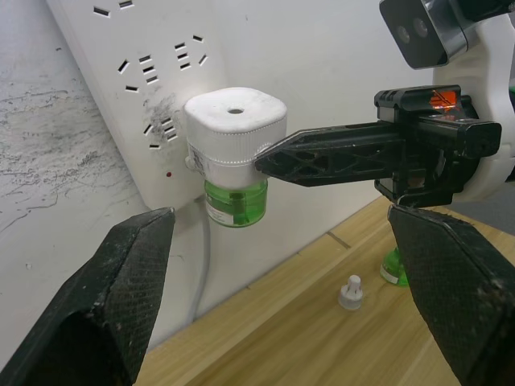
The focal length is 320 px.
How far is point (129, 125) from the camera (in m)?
0.183
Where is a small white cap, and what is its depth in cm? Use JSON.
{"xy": [351, 291], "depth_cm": 35.5}
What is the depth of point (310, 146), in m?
0.149
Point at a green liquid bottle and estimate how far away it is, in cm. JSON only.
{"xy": [235, 203], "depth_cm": 18.1}
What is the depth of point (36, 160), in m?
0.184
